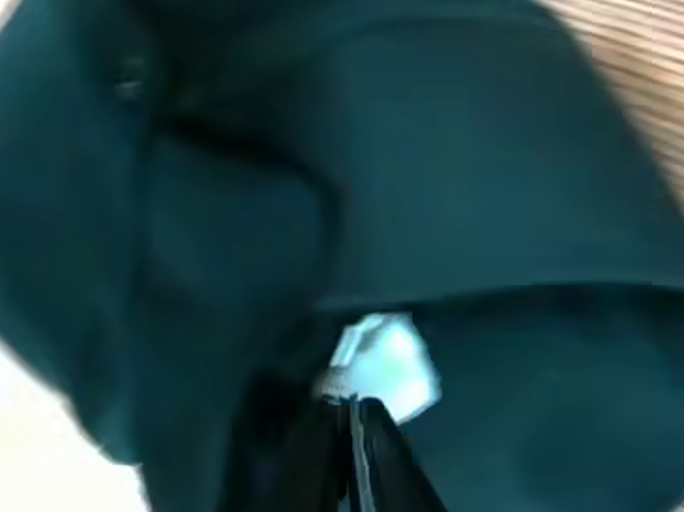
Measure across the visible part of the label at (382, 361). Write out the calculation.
Real size ≈ 2.5 cm
Edge pixels: (340, 343), (438, 385)
Size in the image = √((438 − 340)² + (385 − 343)²) = 107 px
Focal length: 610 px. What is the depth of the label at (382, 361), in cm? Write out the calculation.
Distance = focal length × real size / size in the image = 610 × 2.5 / 107 = 14.3 cm
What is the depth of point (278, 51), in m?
0.166
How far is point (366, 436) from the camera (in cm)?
7.7
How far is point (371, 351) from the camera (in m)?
0.145
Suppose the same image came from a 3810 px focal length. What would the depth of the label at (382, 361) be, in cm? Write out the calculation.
Distance = focal length × real size / size in the image = 3810 × 2.5 / 107 = 89.0 cm
